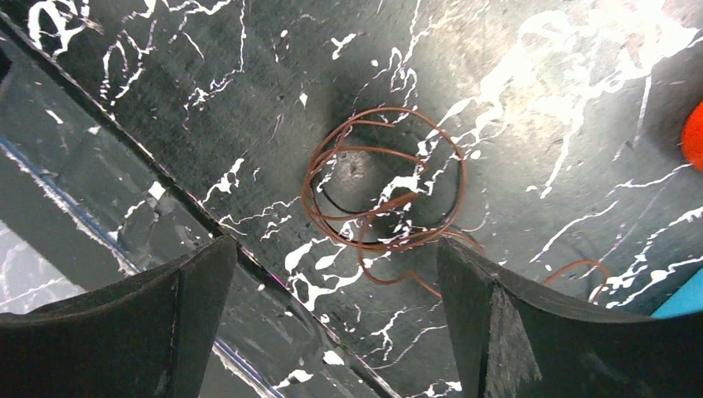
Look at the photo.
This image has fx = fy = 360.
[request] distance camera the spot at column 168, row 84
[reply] I'd estimate 20.8 cm.
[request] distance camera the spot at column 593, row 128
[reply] I'd estimate 18.0 cm.
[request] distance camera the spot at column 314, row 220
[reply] I'd estimate 22.0 cm.
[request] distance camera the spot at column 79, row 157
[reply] I'd estimate 23.5 cm.
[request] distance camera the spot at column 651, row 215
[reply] I'd estimate 18.8 cm.
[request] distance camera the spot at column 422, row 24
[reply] I'd estimate 17.7 cm.
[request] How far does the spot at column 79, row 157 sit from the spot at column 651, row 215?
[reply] That's roughly 34.4 cm.
